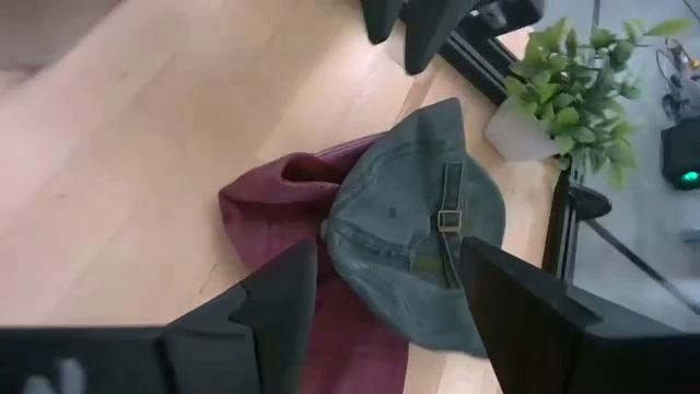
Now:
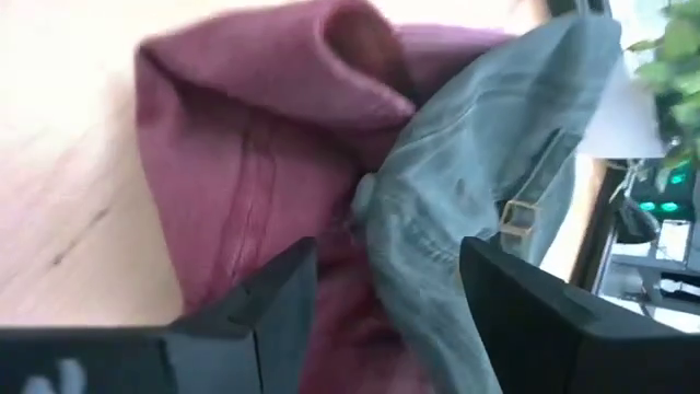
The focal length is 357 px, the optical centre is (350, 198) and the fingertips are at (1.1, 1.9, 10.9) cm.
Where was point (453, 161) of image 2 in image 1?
[376, 200]
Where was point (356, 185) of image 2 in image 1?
[321, 226]
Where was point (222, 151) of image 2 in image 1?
[259, 226]
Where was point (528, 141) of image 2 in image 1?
[434, 177]
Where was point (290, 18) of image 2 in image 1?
[271, 168]
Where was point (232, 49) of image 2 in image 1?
[251, 185]
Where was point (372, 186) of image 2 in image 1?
[326, 225]
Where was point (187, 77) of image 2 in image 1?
[239, 199]
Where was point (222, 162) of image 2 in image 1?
[260, 230]
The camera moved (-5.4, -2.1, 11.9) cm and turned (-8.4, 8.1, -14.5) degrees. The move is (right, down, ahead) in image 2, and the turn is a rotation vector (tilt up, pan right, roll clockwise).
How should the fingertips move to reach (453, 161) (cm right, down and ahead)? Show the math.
Match in image 1: (376, 200)
Lens distortion: small
Corrected for the turn = (376, 200) rotated by (8.4, -8.1, 14.5) degrees = (331, 148)
Disparity in x = 331 - 453 = -122 px
Pixels from centre = 331 - 350 = -19 px
Depth = (focal length · move right - pixels from centre · move ahead) / disparity = (357 · (-5.4) - (-19) · 11.9) / (-122) = (-1927.8 - (-226.1)) / (-122) = -1701.7 / (-122) = 13.9 cm
Right of the camera = (x - centre x) · depth / focal length = (453 - 350) · 13.9 / 357 = 4.0 cm
Down from the camera = (y - centre y) · depth / focal length = (161 - 198) · 13.9 / 357 = -1.4 cm
From the fingertips = (right, down, depth) - fingertips = (4.0, -1.4, 13.9) - (1.1, 1.9, 10.9) = (2.9, -3.3, 3.0) cm
Between the fingers? no
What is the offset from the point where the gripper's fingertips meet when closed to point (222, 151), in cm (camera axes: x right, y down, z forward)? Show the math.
Match in image 1: (259, 226)
Lens distortion: small
Corrected for the turn = (259, 226) rotated by (8.4, -8.1, 14.5) degrees = (205, 143)
Disparity in x = 205 - 222 = -17 px
Pixels from centre = 205 - 350 = -145 px
Depth = (focal length · move right - pixels from centre · move ahead) / disparity = (357 · (-5.4) - (-145) · 11.9) / (-17) = (-1927.8 - (-1725.5)) / (-17) = -202.3 / (-17) = 11.9 cm
Right of the camera = (x - centre x) · depth / focal length = (222 - 350) · 11.9 / 357 = -4.3 cm
Down from the camera = (y - centre y) · depth / focal length = (151 - 198) · 11.9 / 357 = -1.6 cm
From the fingertips = (right, down, depth) - fingertips = (-4.3, -1.6, 11.9) - (1.1, 1.9, 10.9) = (-5.4, -3.5, 1.0) cm
Between the fingers? no
